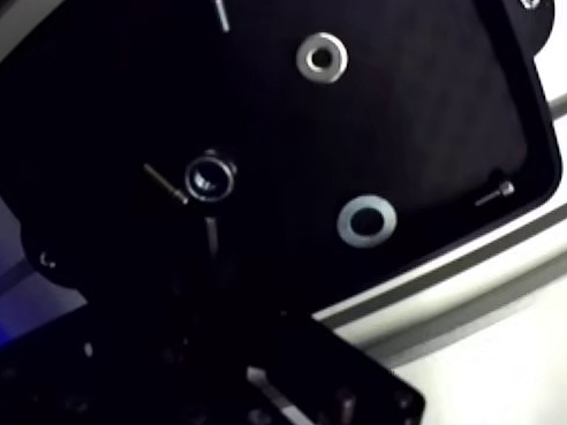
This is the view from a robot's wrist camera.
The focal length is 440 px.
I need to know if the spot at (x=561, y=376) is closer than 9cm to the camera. No
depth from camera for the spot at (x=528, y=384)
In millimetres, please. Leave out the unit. 214
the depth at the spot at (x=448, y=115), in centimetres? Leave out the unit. 15.1
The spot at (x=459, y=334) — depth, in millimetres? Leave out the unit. 197
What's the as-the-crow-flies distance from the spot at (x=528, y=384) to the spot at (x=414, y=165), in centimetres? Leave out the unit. 15.8
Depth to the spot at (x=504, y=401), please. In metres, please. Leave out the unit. 0.221
